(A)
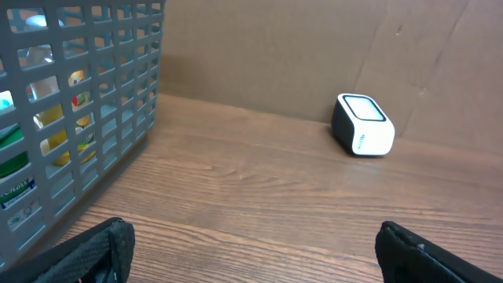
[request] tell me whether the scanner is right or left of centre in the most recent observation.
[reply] Right.
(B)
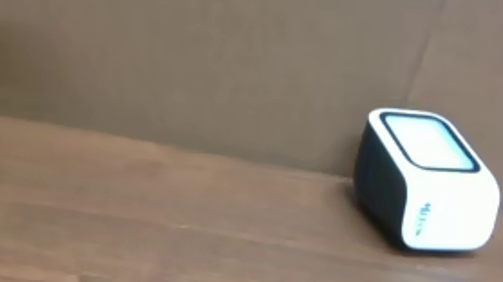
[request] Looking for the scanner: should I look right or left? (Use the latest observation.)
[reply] Right.
